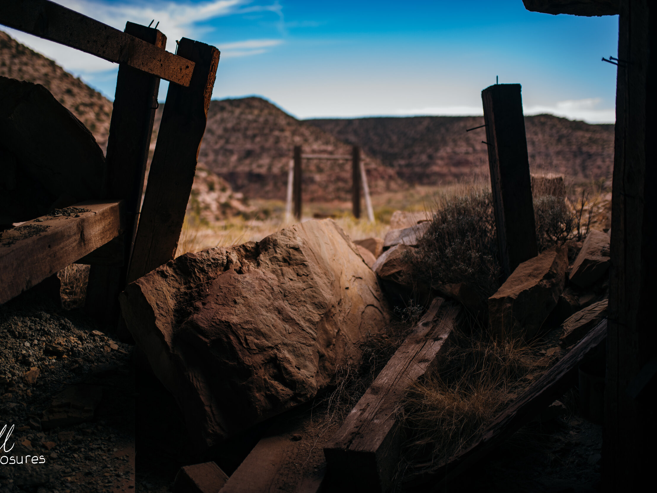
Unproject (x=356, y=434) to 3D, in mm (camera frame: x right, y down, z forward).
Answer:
(135, 921, 2106)

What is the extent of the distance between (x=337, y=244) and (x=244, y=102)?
41.7 meters

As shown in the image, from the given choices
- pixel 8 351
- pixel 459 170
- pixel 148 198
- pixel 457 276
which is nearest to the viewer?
pixel 8 351

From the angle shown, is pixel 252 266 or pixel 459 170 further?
pixel 459 170

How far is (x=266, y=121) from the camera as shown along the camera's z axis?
127 feet

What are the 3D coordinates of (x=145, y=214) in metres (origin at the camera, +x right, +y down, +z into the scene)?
(-1.25, -0.22, 2.87)

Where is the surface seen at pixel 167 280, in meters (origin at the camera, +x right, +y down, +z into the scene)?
(-0.96, 0.20, 2.52)

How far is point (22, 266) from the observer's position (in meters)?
1.67

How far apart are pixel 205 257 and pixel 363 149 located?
45.3m

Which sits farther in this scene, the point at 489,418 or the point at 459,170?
the point at 459,170

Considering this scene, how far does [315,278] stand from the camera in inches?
117

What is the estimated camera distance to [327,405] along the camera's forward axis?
268 cm

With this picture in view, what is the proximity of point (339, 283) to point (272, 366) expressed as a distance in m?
1.00

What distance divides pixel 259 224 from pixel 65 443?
818 cm

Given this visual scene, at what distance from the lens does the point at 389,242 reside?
492 cm

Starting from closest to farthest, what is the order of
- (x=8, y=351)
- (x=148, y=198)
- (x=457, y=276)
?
(x=8, y=351)
(x=148, y=198)
(x=457, y=276)

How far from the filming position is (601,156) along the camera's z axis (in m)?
28.4

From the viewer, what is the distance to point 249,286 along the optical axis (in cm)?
262

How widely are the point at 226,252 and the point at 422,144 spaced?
4172 cm

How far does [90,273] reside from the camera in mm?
3063

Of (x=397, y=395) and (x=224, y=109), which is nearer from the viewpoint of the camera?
(x=397, y=395)

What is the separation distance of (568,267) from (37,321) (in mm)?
4049

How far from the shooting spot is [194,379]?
225cm
